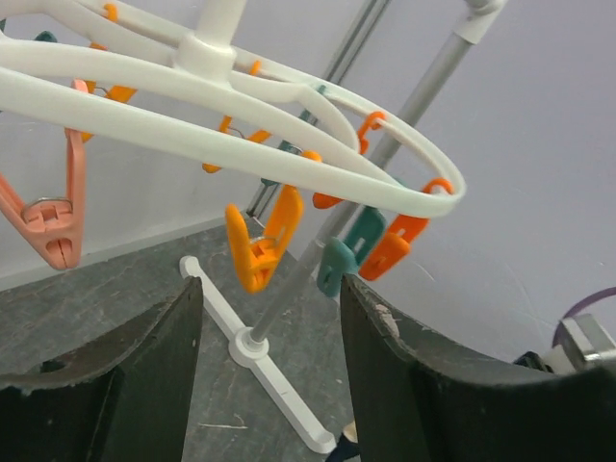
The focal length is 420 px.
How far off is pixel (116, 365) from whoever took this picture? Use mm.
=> I'd say 71 millimetres.
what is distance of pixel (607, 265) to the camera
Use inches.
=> Somewhere near 25.1 inches.
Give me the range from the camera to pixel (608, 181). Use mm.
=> I'd say 615 millimetres.
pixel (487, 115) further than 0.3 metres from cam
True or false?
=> True.
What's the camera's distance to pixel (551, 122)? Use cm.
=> Looks like 63.6 centimetres.
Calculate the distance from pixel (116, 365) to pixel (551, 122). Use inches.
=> Around 28.0 inches, point to point.
